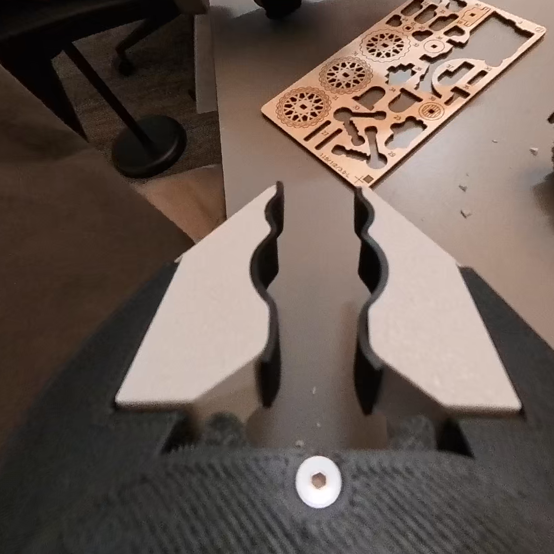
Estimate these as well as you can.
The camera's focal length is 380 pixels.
is the camera less than 200 cm away from the surface at 151,83
Reply YES or NO.
Answer: YES
what's the gap in depth from the surface at 500,358 to the surface at 495,4
Answer: about 14.8 cm
Is the distance from the camera to the surface at 82,156 smaller than the distance from the camera to the surface at 128,309? Reply YES or NO.
Answer: NO
camera to the surface at 133,177 distance pls
Answer: about 120.9 cm
